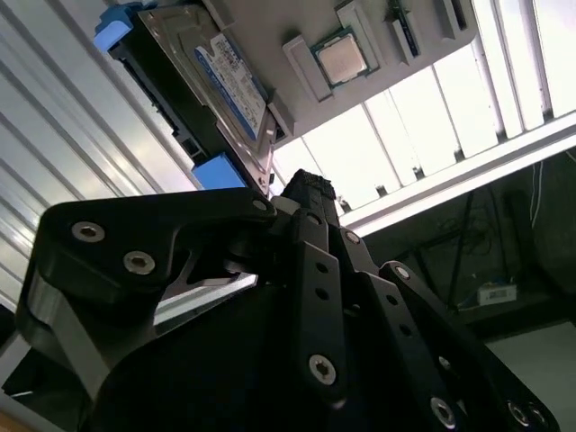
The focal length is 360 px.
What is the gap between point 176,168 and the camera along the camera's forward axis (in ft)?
1.174

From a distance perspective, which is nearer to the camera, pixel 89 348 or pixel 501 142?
pixel 89 348

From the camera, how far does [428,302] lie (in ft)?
0.347

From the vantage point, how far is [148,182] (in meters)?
0.367

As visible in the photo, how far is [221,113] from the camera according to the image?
182 mm

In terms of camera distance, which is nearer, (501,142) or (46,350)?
(46,350)

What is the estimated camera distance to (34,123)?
33.6 centimetres

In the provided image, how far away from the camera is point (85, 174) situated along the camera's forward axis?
36.4 cm

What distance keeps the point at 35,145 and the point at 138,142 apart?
104mm

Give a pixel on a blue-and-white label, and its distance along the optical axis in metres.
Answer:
(235, 79), 0.234 metres

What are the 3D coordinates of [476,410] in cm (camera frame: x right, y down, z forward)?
(4.4, 4.5, 8.1)

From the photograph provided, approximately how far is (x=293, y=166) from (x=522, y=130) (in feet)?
0.707

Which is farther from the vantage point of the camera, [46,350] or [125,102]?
[125,102]

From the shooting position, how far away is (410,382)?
0.067m

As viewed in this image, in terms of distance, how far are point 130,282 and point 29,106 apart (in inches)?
13.83

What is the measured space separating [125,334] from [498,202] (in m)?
1.464

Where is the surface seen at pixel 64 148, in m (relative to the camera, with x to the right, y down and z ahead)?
(-0.219, -0.064, 0.349)

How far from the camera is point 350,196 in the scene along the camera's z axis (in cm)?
37.0
